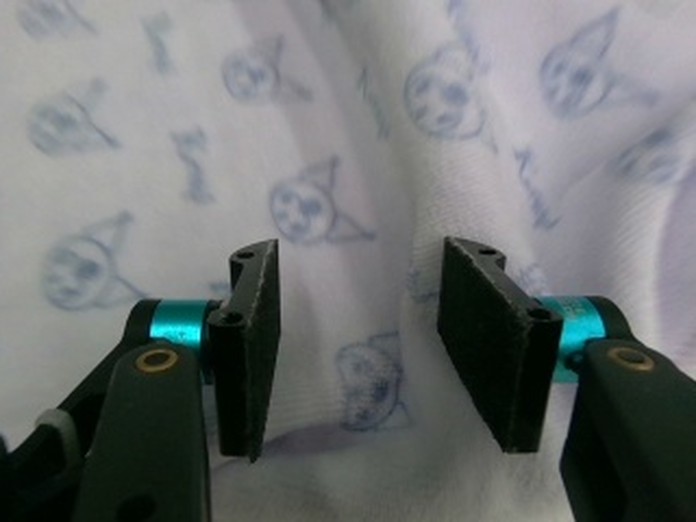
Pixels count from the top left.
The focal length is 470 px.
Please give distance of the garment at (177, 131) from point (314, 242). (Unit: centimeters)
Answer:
6.6 centimeters
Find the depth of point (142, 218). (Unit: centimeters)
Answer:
15.9 centimeters
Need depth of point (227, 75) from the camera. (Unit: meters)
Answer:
0.170 meters
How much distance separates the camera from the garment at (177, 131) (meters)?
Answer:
0.166 meters
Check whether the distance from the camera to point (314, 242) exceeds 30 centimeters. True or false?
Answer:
false
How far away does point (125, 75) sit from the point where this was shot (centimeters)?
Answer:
17.2 centimeters
